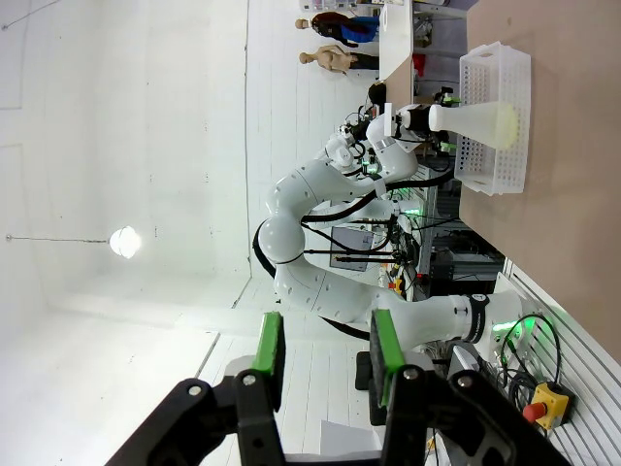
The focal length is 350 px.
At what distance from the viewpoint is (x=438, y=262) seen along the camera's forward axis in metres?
2.06

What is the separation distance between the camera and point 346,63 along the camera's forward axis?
375.1 cm

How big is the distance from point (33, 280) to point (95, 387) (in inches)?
72.74

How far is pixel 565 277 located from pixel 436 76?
11.635ft

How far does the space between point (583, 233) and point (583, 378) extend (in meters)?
0.32

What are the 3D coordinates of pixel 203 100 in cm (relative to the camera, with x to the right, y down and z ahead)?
(-134.3, -168.0, 392.4)

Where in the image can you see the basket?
[495,68]

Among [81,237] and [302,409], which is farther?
[81,237]

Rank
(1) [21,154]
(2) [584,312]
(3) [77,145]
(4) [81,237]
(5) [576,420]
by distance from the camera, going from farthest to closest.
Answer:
(4) [81,237]
(3) [77,145]
(1) [21,154]
(5) [576,420]
(2) [584,312]

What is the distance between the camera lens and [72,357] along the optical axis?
8.828 feet

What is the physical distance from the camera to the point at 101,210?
4259 millimetres

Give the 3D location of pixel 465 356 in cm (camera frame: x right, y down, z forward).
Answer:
(48.9, 38.2, 101.8)

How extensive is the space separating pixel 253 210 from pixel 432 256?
2.86 m

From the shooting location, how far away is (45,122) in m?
3.12

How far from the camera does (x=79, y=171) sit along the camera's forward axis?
3769 millimetres

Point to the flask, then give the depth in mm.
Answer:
[485, 121], 556 mm

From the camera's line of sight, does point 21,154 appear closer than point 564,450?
No

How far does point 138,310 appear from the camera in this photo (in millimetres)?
3609

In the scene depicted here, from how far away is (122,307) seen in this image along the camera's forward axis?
11.883ft
